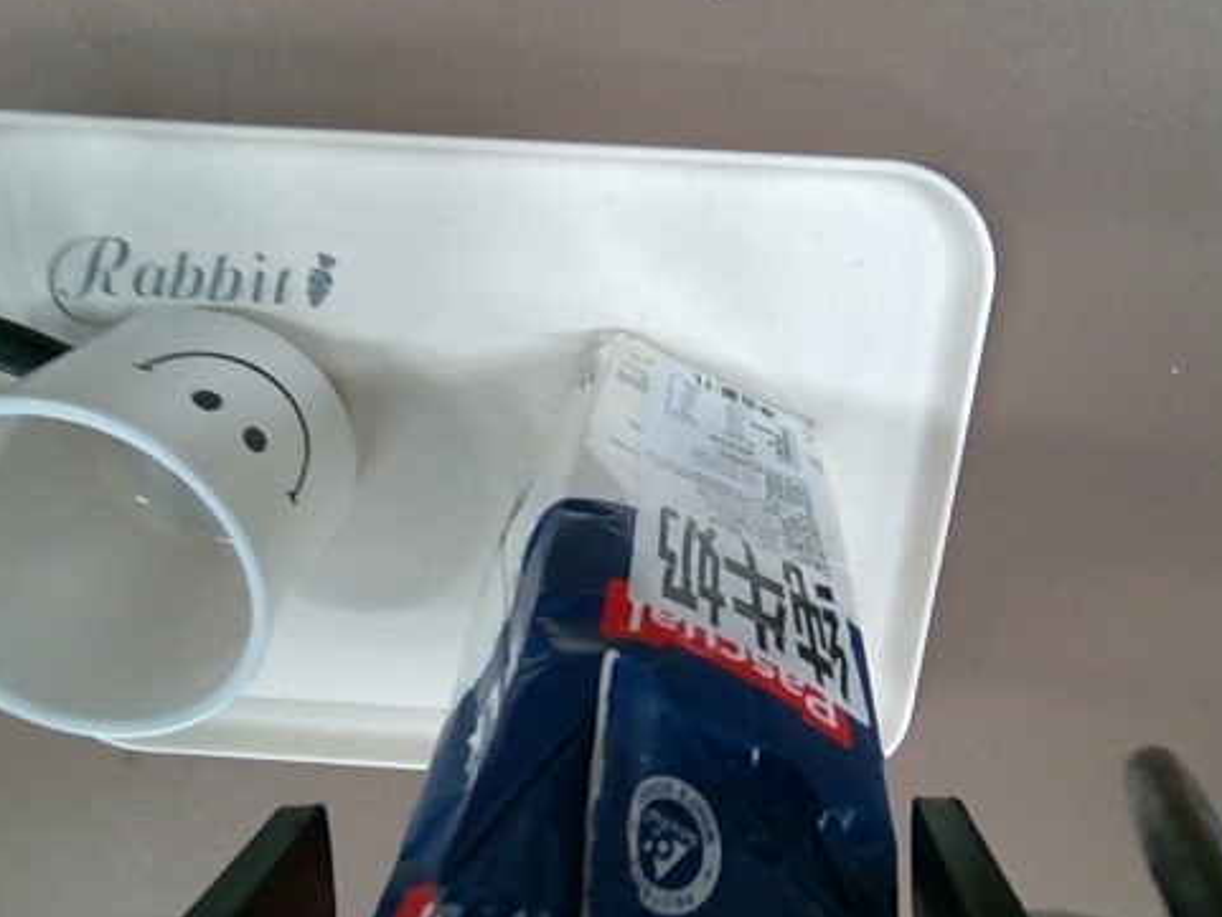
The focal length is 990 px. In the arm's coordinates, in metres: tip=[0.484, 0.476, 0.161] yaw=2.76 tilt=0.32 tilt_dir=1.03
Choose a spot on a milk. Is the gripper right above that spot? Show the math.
Milk: at (669, 763)
Where the gripper would land: (672, 436)
Offset right in the picture ≈ 0.010 m
Offset up in the picture ≈ 0.023 m (as if seen from straight overhead; perspective puts the point's pixel below the landing spot)
Picture right, in the arm's axes = (cos(yaw), sin(yaw)) = (cos(2.76), sin(2.76)) = (-0.928, 0.372)
Picture up, in the arm's axes = (-sin(yaw), cos(yaw)) = (-0.372, -0.928)
Move = offset right · picture right + offset up · picture up = 0.010 · (-0.928, 0.372) + 0.023 · (-0.372, -0.928) = (-0.018, -0.018) m
Goal = tip + move = (0.484, 0.476) + (-0.018, -0.018) = (0.466, 0.458) m
Length of the move = √((-0.018)² + (-0.018)²) = 0.025 m
Lined up (within 0.02 m)? 0.025 ≥ 0.02, so no
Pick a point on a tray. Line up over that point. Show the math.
Tray: at (633, 227)
Where the gripper would land: (672, 436)
Offset right in the picture ≈ -0.009 m
Offset up in the picture ≈ 0.066 m
Picture right, in the arm's axes = (cos(yaw), sin(yaw)) = (cos(2.76), sin(2.76)) = (-0.928, 0.372)
Picture up, in the arm's axes = (-sin(yaw), cos(yaw)) = (-0.372, -0.928)
Move = offset right · picture right + offset up · picture up = -0.009 · (-0.928, 0.372) + 0.066 · (-0.372, -0.928) = (-0.016, -0.065) m
Goal = tip + move = (0.484, 0.476) + (-0.016, -0.065) = (0.468, 0.411) m
Length of the move = √((-0.016)² + (-0.065)²) = 0.067 m
Already lined up (within 0.02 m)? 0.067 ≥ 0.02, so no
